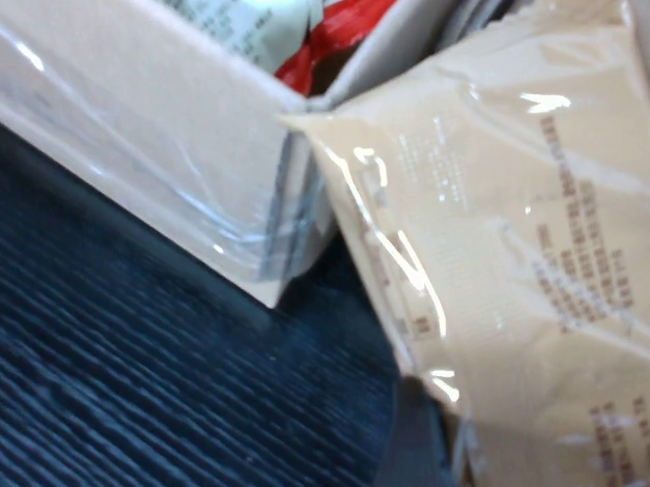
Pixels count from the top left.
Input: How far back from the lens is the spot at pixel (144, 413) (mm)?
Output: It's about 253 mm away.
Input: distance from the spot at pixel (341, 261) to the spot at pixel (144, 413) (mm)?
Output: Looks like 107 mm.
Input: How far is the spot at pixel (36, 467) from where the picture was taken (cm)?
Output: That's 24.1 cm.
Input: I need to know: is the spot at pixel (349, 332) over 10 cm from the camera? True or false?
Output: true
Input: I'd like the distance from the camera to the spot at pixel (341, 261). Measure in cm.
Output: 28.8 cm, roughly.
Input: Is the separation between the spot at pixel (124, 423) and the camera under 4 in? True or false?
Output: false
